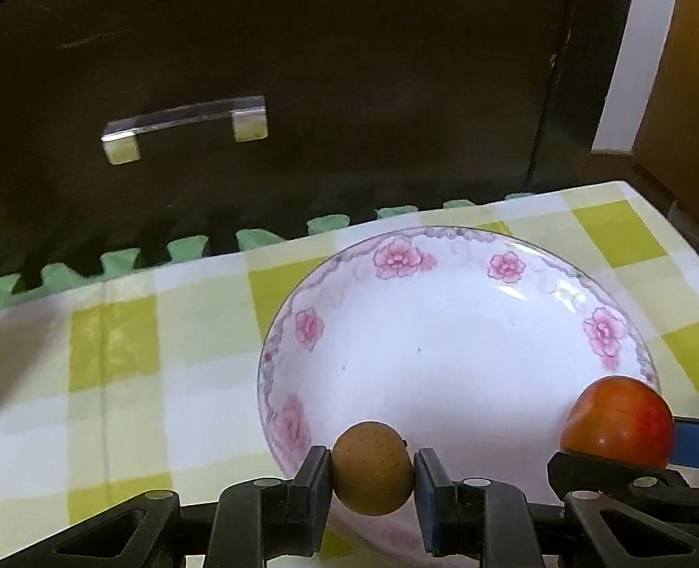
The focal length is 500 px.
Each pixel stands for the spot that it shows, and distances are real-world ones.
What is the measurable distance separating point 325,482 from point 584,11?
0.30 m

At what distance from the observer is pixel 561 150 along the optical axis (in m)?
0.33

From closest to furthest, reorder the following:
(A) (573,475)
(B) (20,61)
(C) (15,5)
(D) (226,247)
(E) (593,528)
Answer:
(E) (593,528)
(A) (573,475)
(C) (15,5)
(B) (20,61)
(D) (226,247)

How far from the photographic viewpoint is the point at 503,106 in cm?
30.1

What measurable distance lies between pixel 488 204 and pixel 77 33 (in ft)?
0.92

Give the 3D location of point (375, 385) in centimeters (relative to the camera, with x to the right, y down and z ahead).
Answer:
(1.2, 4.8, 23.4)

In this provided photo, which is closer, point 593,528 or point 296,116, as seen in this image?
point 593,528

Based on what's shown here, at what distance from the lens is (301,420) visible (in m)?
0.21

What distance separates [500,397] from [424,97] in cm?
18.0

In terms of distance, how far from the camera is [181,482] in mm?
205

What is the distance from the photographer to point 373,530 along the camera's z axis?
16.6 cm

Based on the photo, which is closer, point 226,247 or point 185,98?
point 185,98

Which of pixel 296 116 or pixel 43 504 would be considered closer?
pixel 43 504

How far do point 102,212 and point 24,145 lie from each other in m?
0.07

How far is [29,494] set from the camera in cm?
19.2

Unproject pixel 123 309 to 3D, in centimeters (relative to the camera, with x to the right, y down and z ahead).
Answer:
(-13.4, 1.2, 27.5)

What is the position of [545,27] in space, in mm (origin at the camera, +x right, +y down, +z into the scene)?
(117, -163, 265)

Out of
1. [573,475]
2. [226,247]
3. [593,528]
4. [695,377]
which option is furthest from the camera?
[226,247]

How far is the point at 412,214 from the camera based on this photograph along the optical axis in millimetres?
323

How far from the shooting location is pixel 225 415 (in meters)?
0.23

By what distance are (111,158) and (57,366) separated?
119mm

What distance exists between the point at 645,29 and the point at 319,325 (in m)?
0.82

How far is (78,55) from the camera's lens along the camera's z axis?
22.1 centimetres
